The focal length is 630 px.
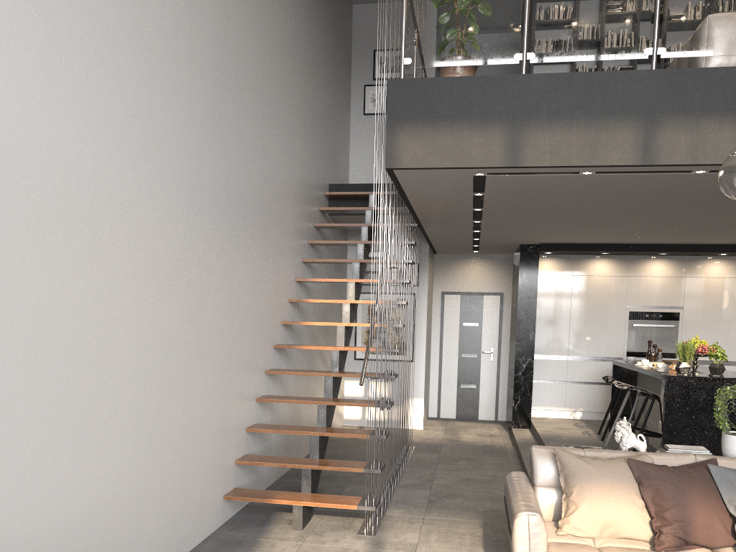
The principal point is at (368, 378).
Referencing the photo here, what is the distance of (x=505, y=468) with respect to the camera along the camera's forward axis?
686 cm

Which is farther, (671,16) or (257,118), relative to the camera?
(257,118)

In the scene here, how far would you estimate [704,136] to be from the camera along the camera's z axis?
13.3 ft

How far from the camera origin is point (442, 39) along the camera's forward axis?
14.2ft

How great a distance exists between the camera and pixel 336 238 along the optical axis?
838 centimetres

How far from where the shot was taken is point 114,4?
10.3 feet

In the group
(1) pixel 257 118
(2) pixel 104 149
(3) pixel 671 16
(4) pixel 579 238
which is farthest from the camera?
(4) pixel 579 238

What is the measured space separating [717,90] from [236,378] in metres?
3.87

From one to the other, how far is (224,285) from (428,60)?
2146 millimetres

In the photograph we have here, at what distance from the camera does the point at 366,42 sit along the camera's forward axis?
8.81m

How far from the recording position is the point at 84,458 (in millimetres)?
3045

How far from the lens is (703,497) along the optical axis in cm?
351

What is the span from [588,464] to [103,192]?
303cm

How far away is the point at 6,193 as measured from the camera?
2.47m

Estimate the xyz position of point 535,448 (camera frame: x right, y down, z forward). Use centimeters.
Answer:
(107, 45, 400)

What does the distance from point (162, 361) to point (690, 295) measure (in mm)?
7436

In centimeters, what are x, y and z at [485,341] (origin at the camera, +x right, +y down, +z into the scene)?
(188, -59, 1007)

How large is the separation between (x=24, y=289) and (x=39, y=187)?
44 cm

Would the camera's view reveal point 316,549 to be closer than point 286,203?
Yes

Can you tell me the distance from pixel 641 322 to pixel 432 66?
5.62 meters

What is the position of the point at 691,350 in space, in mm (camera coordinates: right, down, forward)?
(2967, -257, 5764)

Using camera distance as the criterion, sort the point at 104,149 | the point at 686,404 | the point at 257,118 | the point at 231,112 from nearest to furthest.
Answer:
1. the point at 104,149
2. the point at 231,112
3. the point at 257,118
4. the point at 686,404

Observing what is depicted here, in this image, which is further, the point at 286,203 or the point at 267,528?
the point at 286,203
